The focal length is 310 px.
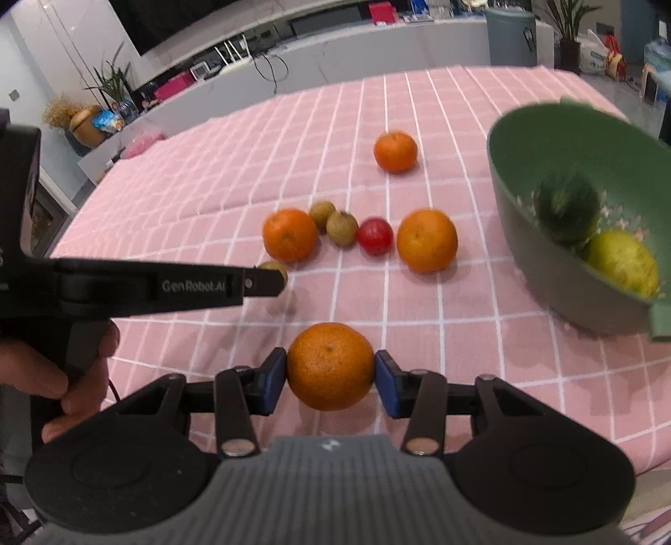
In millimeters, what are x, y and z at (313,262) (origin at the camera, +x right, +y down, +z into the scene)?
(-16, -16, 262)

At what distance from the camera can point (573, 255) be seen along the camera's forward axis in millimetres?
110

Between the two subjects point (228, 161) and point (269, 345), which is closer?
point (269, 345)

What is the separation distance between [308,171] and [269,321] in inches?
7.40

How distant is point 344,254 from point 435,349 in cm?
11.0

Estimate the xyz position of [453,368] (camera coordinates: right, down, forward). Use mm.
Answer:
(75, 54, 180)

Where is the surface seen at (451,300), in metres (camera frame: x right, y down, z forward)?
(0.082, 0.013, 0.206)

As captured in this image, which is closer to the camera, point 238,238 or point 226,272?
point 226,272

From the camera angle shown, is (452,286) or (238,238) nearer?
(452,286)

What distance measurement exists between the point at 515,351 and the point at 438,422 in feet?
0.459

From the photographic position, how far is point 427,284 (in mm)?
219

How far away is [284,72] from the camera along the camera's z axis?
1.413 metres

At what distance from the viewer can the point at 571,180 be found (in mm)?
91

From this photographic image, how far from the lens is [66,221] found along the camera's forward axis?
191.5 centimetres

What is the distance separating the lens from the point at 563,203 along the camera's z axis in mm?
92

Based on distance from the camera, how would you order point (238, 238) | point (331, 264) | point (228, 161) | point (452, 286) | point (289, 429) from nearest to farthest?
point (289, 429) → point (452, 286) → point (331, 264) → point (238, 238) → point (228, 161)

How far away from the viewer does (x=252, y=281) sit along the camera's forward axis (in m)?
0.164

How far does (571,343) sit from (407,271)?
13.3 cm

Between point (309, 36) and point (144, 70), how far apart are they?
118.9 cm

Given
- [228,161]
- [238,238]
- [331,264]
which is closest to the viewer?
[331,264]

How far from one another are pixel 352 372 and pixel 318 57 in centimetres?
171.0

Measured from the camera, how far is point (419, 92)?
0.401 meters

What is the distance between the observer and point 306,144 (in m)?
0.386
